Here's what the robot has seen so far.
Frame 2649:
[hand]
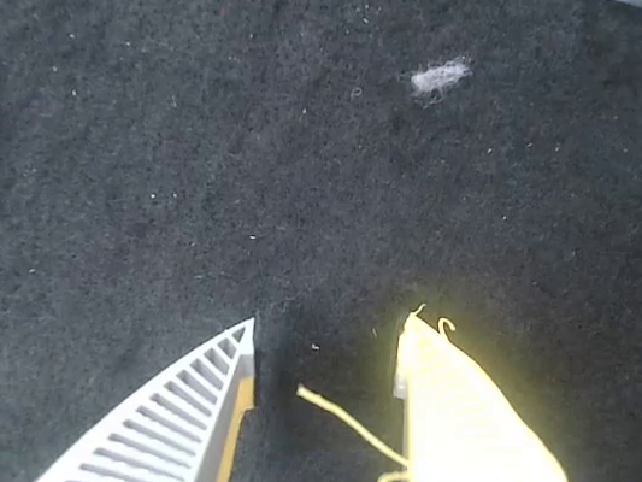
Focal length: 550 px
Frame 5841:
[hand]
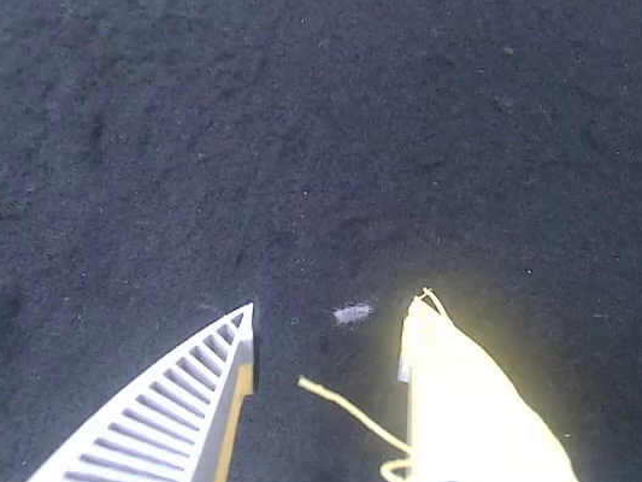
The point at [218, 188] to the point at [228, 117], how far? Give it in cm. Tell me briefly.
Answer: 3.3 centimeters or so.
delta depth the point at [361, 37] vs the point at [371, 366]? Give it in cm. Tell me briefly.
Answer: About 6.3 centimeters.
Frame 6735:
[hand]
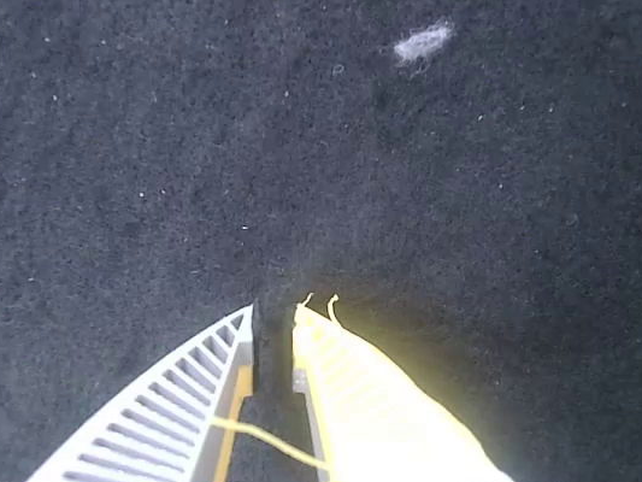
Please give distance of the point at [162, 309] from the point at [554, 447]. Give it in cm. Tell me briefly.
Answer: About 9.9 centimeters, straight-line.
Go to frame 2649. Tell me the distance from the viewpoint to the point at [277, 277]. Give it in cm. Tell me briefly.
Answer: Looks like 16.0 centimeters.
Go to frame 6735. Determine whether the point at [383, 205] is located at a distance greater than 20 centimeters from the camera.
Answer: no
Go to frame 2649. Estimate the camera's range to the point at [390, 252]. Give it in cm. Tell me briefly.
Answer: About 15.8 centimeters.
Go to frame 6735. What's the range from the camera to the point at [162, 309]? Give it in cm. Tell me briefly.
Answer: Looks like 13.6 centimeters.
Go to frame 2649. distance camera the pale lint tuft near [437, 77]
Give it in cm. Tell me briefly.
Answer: Approximately 16.0 centimeters.
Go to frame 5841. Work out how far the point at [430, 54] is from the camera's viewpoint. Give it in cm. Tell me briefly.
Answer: That's 24.4 centimeters.
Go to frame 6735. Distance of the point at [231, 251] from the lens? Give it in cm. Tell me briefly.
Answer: The depth is 13.5 centimeters.
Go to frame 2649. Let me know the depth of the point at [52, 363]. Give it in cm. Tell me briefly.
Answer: Estimated at 16.3 centimeters.
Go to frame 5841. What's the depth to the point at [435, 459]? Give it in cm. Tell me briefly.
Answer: Its depth is about 8.4 centimeters.
